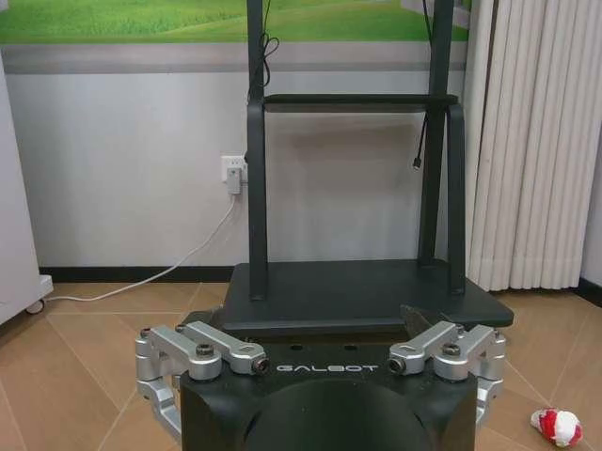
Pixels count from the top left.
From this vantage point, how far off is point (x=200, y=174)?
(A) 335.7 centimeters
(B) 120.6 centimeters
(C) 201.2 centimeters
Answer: B
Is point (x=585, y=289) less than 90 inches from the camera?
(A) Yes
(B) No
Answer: A
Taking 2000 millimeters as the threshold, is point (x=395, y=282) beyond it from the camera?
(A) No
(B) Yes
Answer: A
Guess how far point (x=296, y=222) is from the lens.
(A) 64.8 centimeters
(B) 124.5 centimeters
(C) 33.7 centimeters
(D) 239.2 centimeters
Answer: B
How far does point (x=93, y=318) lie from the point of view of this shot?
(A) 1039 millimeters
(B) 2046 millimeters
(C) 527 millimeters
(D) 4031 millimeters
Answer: A
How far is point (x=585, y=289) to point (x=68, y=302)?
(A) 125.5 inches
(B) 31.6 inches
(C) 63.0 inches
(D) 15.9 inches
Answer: C
